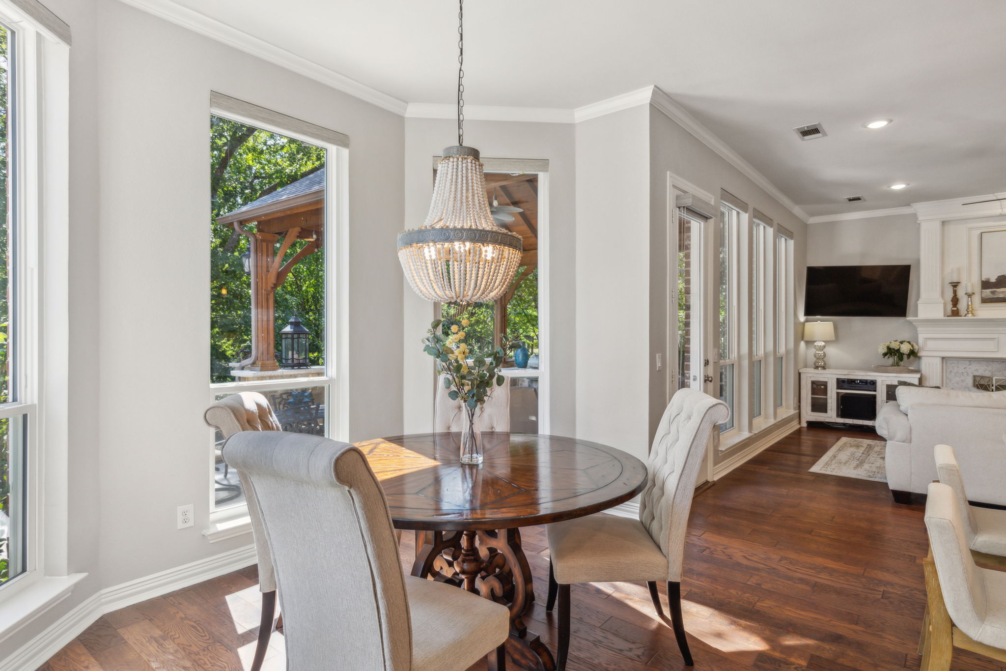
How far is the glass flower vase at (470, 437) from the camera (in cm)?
222.9
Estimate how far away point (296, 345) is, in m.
3.17
